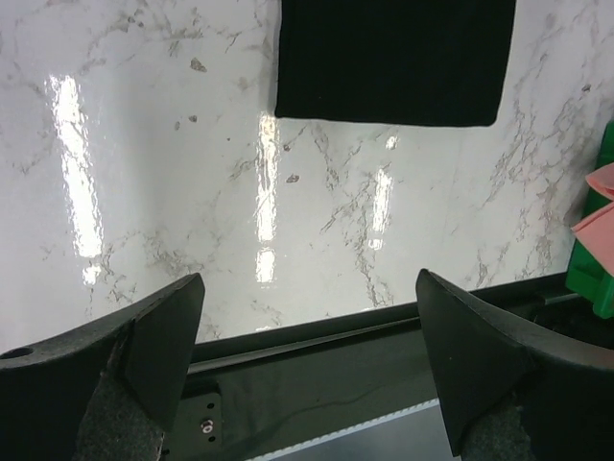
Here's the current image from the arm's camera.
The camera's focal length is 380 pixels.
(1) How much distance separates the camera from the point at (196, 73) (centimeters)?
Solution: Its depth is about 24.4 centimeters.
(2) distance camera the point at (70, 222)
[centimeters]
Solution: Roughly 24.6 centimeters from the viewpoint.
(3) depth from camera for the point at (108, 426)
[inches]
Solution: Maybe 3.1 inches.
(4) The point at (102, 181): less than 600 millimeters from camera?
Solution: Yes
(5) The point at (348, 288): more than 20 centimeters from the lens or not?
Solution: Yes
